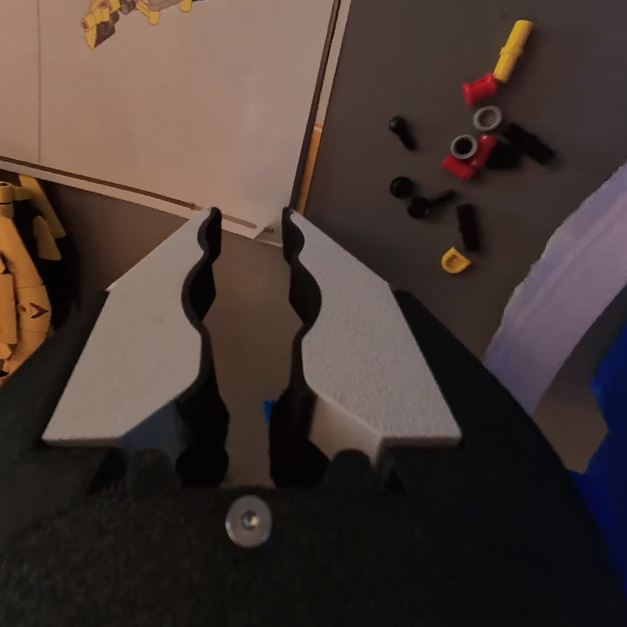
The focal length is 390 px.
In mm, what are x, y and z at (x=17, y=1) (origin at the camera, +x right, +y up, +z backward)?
(-132, 139, -136)

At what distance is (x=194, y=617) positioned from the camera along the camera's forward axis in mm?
46

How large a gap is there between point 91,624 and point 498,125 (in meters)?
0.150

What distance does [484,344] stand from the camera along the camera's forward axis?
16.0 cm

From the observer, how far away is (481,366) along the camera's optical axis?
0.273 ft

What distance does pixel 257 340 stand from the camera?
185 mm

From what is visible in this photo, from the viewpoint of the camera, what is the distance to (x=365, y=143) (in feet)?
0.452

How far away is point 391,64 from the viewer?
12.5cm

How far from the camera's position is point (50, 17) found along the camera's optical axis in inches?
5.40

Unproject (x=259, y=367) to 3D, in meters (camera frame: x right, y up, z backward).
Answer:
(-0.028, -0.024, -0.191)

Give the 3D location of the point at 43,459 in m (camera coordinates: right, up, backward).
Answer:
(-0.042, -0.022, -0.059)

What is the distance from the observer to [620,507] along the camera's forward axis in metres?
0.115

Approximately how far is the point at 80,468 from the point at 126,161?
0.487 feet

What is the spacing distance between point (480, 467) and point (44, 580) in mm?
61

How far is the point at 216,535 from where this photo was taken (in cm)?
5.2

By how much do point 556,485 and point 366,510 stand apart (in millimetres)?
30

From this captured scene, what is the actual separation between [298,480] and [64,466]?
0.168 meters

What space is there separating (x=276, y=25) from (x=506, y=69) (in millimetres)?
77
